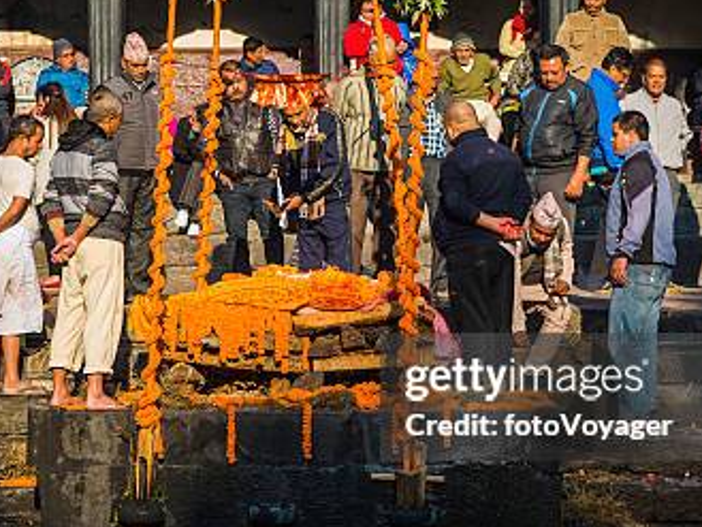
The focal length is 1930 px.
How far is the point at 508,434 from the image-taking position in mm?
10713

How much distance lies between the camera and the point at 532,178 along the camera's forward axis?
14975 millimetres

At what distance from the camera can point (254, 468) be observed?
9893mm

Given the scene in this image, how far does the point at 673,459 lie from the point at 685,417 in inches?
33.9

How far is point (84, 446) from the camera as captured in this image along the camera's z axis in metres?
9.93

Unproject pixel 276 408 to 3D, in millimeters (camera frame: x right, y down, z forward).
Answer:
(-414, 805, 10700)

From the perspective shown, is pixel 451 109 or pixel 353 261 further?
pixel 353 261

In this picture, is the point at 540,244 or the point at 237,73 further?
the point at 237,73

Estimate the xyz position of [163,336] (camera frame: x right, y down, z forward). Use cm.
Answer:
(-111, 43, 1133)

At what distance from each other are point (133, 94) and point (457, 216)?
436 cm

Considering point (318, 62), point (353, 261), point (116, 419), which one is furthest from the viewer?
point (318, 62)

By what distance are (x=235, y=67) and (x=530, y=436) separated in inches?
254

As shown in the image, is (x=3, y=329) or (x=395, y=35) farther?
(x=395, y=35)

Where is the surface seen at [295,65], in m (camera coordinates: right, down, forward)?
(-0.66, -2.37, 23.01)

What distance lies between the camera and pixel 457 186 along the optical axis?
12.1 meters

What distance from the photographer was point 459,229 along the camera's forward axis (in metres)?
12.1

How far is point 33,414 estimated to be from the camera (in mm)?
9994

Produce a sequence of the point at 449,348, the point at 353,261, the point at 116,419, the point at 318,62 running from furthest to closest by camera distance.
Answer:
the point at 318,62 > the point at 353,261 > the point at 449,348 > the point at 116,419

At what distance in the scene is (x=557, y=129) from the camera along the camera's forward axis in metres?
14.6

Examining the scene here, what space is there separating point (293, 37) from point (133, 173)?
28.8ft

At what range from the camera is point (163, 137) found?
10484mm

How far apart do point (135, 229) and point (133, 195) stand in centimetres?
29

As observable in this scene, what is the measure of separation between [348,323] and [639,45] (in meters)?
13.1
